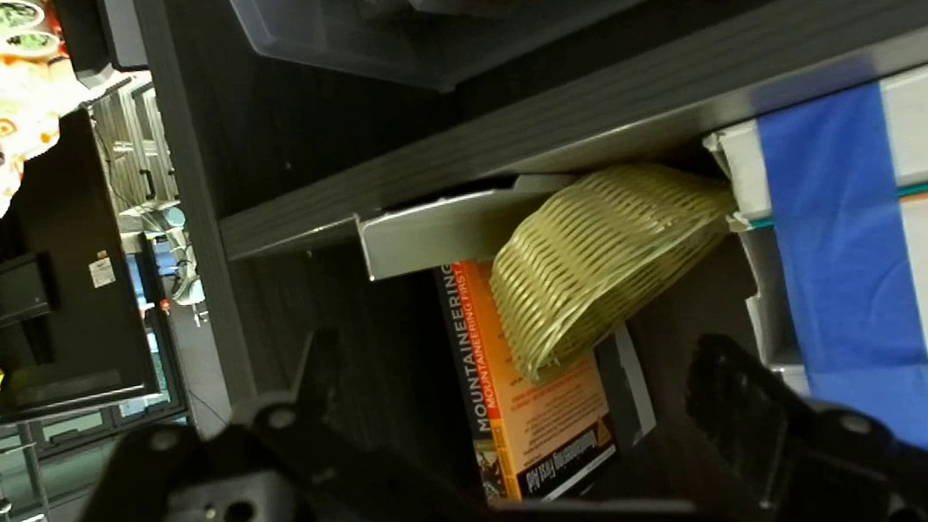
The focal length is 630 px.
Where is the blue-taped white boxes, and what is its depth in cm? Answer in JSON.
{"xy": [851, 242], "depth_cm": 28.5}
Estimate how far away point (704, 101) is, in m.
0.226
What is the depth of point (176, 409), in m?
4.721
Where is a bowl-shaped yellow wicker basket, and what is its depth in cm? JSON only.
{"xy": [600, 251], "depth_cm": 31.4}
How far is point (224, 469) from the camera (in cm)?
10.9
